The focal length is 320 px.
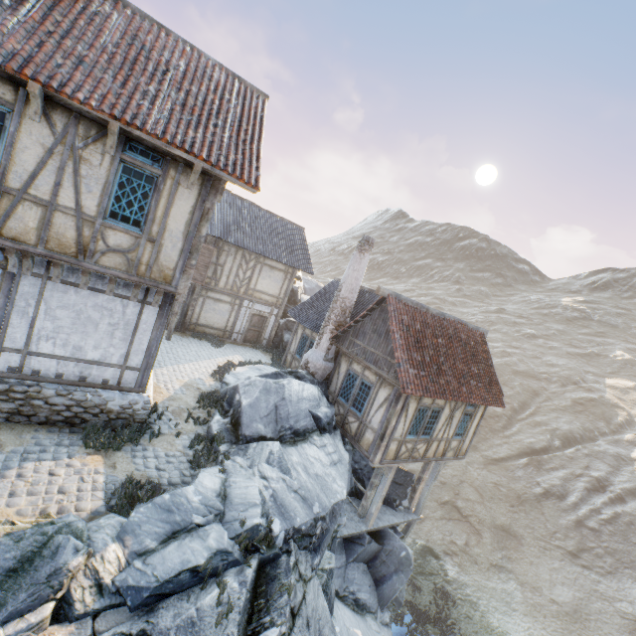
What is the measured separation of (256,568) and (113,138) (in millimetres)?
8857

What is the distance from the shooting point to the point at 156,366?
12.9 metres

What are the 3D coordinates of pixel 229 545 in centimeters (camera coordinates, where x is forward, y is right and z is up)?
(596, -167, -425)

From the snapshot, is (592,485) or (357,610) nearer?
(357,610)

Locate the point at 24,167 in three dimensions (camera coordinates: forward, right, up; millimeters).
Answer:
(6016, -5555, 2848)

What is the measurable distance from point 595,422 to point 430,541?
2794 centimetres

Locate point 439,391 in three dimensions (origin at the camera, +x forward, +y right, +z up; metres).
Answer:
(11.81, 4.52, -2.71)

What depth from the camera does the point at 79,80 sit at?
6.02 meters

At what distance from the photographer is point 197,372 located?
13.8m

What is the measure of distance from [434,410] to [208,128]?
11959 millimetres

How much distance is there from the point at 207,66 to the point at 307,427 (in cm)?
1125

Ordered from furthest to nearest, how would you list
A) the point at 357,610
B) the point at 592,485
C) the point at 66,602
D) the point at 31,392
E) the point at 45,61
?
the point at 592,485 → the point at 357,610 → the point at 31,392 → the point at 45,61 → the point at 66,602

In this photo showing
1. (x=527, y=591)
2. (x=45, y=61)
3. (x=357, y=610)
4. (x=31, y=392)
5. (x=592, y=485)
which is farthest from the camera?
(x=592, y=485)

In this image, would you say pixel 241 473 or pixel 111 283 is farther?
pixel 241 473

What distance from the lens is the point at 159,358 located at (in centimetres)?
1380

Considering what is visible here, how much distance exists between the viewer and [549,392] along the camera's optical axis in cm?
4247

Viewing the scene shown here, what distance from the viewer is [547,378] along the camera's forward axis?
4531 cm

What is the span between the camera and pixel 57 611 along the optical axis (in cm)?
431

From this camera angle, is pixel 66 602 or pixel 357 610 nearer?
pixel 66 602

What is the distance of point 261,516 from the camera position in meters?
6.78

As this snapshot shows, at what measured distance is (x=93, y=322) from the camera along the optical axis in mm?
7684

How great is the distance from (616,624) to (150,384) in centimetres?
2954

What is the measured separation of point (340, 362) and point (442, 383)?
426 centimetres
